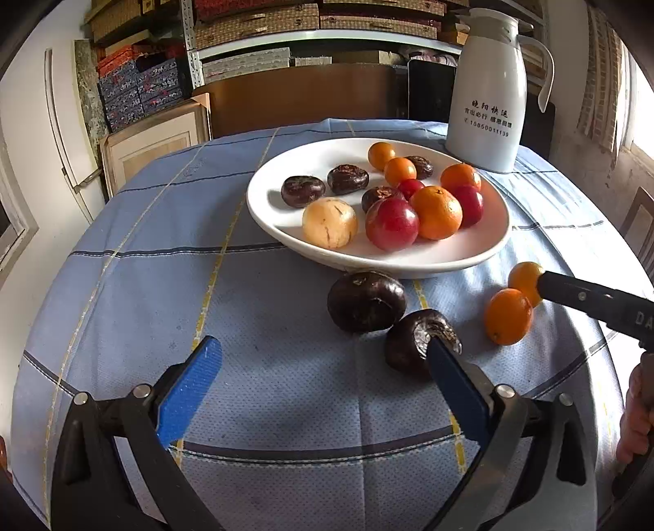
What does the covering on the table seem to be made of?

Woven fabric

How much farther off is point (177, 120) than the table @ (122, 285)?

633 millimetres

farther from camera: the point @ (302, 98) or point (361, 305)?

the point @ (302, 98)

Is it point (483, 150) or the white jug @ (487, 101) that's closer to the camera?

the white jug @ (487, 101)

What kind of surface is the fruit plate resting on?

It rests on a rounded table covered with a blue cloth that has stitched lines.

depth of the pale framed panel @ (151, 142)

847 millimetres

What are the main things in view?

A plate of mixed fruit, some loose fruit, a white jug, a gripper and shelves holding boxes and baskets are in view.

